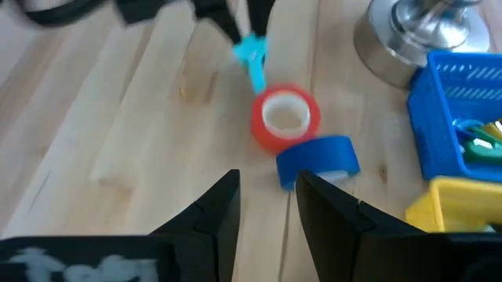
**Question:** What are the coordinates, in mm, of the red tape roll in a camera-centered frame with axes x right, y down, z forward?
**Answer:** (34, -36, 243)

